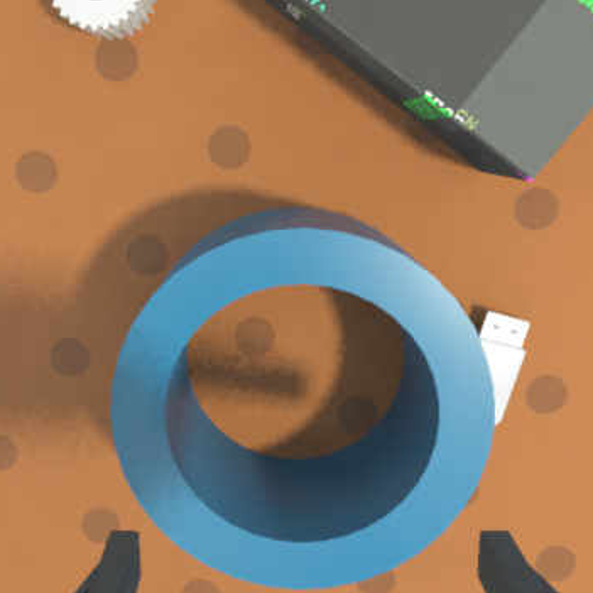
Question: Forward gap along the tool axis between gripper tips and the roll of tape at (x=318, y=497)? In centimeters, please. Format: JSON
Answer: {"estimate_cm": 5.8}

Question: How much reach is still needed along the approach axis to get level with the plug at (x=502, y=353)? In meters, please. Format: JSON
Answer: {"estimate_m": 0.073}

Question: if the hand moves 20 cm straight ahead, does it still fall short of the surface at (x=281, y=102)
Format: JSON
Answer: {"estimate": false}

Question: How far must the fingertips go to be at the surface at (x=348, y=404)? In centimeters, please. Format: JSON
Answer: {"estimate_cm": 8.6}

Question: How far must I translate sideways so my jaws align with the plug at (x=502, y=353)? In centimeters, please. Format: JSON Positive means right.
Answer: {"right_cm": 6.9}

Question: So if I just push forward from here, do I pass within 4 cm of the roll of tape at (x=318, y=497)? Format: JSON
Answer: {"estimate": true}

